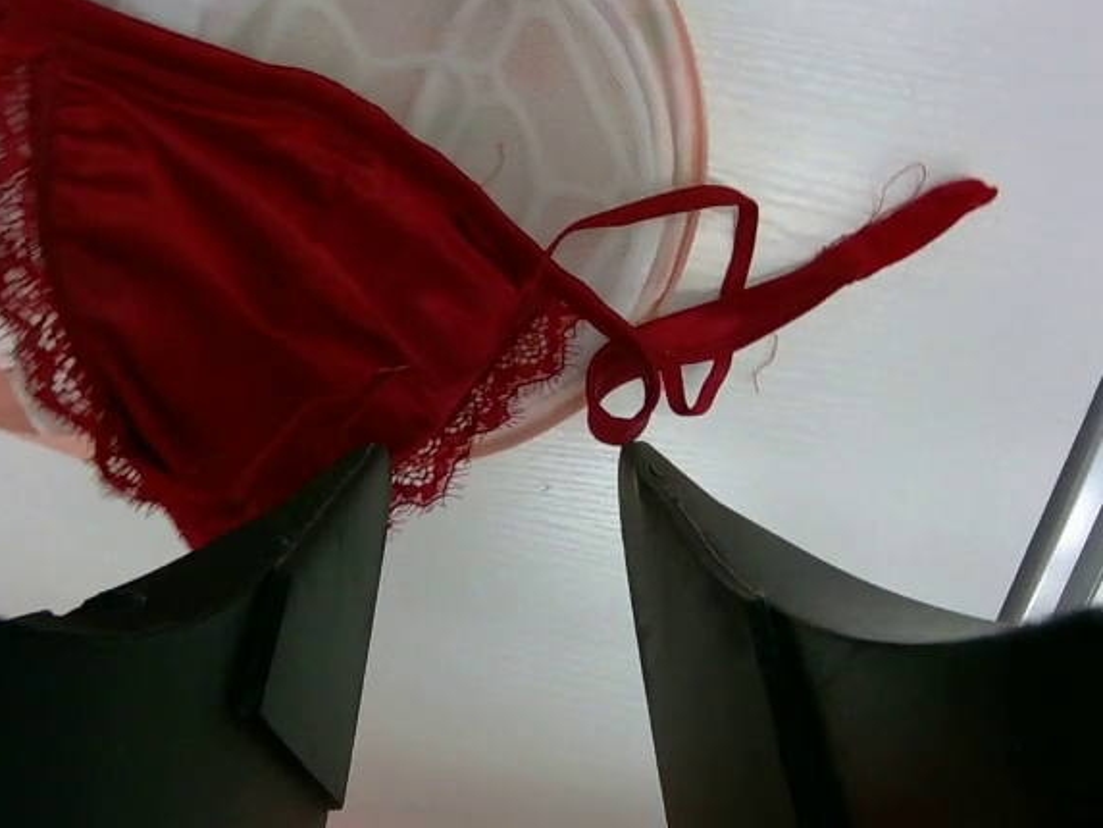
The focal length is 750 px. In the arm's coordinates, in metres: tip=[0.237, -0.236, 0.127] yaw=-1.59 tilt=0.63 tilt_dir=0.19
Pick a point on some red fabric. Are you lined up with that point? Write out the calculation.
Red fabric: pixel (249, 284)
Where the gripper would land if it went straight down: (548, 359)
Offset right in the image ≈ -0.086 m
Offset up in the image ≈ 0.025 m
Image right, in the arm's axes = (cos(yaw), sin(yaw)) = (cos(-1.59), sin(-1.59)) = (-0.019, -1.000)
Image up, in the arm's axes = (-sin(yaw), cos(yaw)) = (1.000, -0.019)
Move = offset right × image right + offset up × image up = -0.086 × (-0.019, -1.000) + 0.025 × (1.000, -0.019) = (0.027, 0.086) m
Target = tip + move = (0.237, -0.236) + (0.027, 0.086) = (0.264, -0.150) m
Distance to move = √(0.027² + 0.086²) = 0.090 m
Lined up (within 0.02 m)? 0.090 ≥ 0.02, so no
